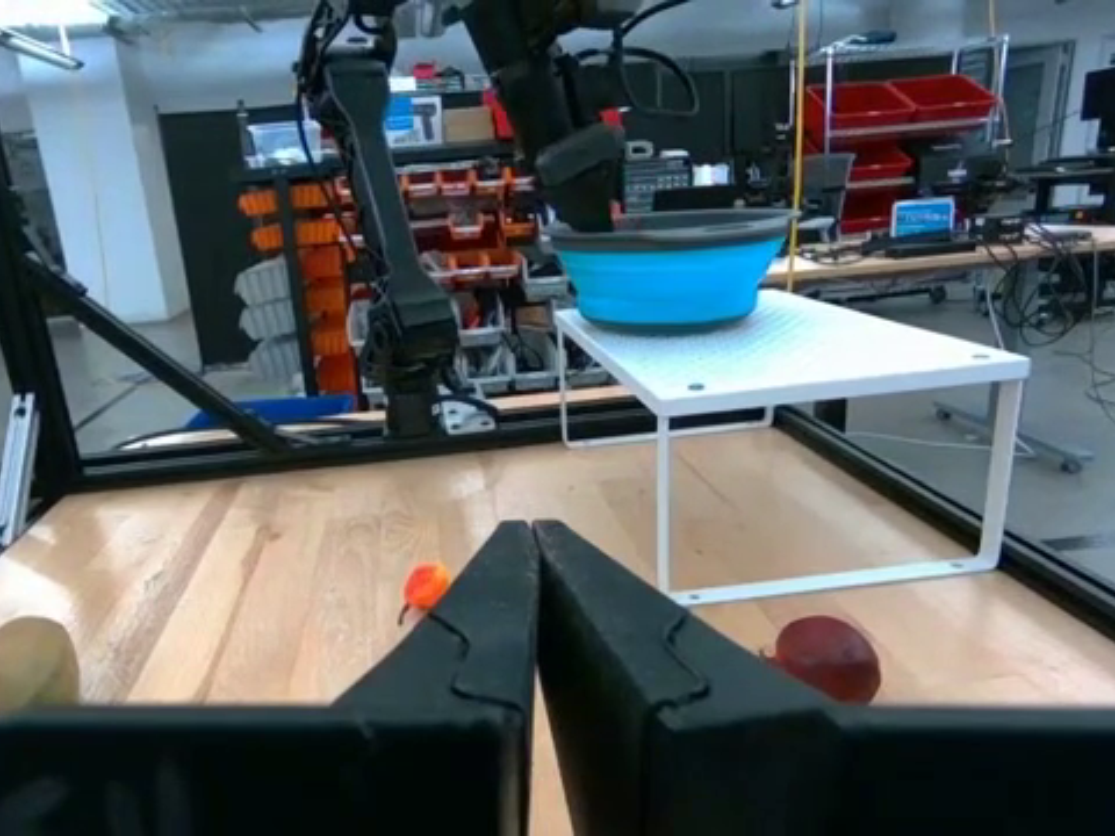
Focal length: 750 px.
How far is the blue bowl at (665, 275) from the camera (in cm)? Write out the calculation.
Real size ≈ 14.2 cm
Edge pixels: (573, 278), (770, 263)
Size in the image = √((770 - 573)² + (278 - 263)²) = 198 px
Depth = focal length × real size / size in the image = 750 × 14.2 / 198 = 53.8 cm
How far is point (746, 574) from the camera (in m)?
0.49
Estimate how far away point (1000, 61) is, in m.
4.34
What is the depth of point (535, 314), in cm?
233.2
